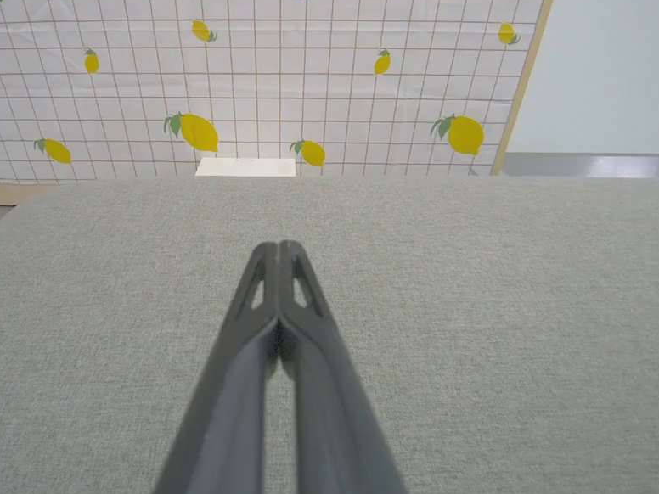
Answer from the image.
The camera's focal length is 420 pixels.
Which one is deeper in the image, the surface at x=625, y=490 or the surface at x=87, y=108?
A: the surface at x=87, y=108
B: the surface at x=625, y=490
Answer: A
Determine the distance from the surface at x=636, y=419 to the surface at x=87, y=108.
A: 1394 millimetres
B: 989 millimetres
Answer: B
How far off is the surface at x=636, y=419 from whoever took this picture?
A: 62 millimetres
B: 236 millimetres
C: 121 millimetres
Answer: B
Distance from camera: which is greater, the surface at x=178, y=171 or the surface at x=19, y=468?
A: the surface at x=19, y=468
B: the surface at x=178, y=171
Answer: B
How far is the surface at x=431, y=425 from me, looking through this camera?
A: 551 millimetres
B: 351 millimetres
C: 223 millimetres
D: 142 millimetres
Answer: C
